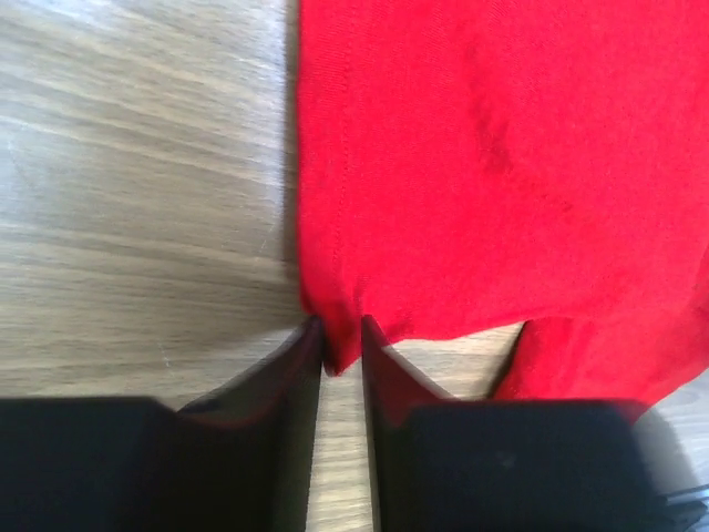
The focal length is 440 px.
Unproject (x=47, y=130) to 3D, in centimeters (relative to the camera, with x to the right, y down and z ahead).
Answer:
(-7.4, -3.3, 10.2)

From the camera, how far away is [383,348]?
0.363ft

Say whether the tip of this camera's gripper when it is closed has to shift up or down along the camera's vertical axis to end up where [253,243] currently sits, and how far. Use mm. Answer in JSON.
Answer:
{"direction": "up", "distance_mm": 27}

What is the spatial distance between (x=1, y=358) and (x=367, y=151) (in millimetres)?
120

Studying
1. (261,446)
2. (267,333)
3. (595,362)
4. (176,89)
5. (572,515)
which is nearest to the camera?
(572,515)

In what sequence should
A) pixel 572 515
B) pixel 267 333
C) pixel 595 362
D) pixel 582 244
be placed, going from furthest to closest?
1. pixel 595 362
2. pixel 582 244
3. pixel 267 333
4. pixel 572 515

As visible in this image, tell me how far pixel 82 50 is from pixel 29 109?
0.018 metres

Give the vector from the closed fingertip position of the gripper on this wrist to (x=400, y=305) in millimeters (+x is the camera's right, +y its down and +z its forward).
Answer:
(23, -6, 15)

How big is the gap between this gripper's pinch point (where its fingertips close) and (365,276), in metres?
0.019

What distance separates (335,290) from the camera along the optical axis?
147 millimetres

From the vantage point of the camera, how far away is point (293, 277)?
14.6cm

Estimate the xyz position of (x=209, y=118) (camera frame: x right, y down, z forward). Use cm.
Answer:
(-3.9, -4.1, 11.5)

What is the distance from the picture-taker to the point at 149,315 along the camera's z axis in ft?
0.430

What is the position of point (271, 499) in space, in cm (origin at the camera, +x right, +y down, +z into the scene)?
(-1.3, 3.4, 6.5)

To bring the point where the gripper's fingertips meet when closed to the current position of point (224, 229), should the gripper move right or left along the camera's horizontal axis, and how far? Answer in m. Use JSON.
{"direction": "left", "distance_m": 0.033}

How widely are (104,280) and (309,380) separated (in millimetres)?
67

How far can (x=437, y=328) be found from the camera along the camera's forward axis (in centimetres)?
17.5

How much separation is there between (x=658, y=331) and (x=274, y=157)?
0.802ft

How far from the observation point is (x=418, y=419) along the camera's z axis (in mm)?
33

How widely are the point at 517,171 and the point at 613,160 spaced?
0.045 m

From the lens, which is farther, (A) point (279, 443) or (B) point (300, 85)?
(B) point (300, 85)

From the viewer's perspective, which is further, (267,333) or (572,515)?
(267,333)

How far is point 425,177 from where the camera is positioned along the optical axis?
0.146m

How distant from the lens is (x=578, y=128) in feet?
0.517

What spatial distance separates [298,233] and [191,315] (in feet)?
0.140

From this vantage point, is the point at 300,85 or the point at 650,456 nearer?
the point at 650,456

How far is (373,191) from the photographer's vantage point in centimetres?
14.0
